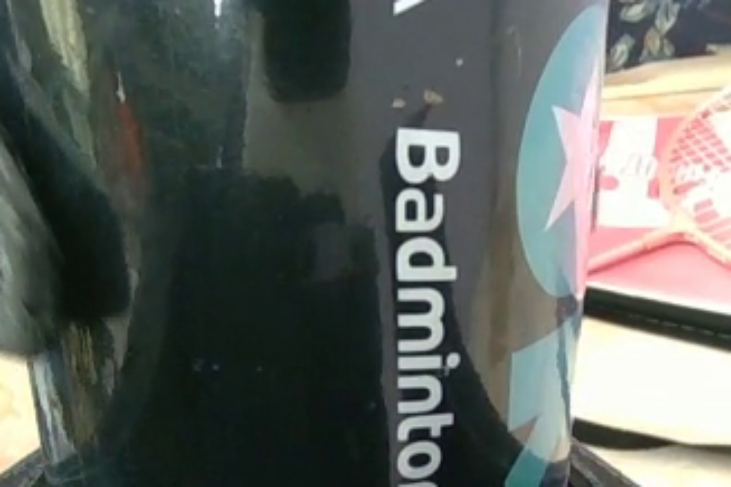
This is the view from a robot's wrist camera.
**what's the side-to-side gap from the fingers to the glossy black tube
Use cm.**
0.1 cm left to line up with the glossy black tube.

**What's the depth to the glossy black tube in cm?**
7.0 cm.

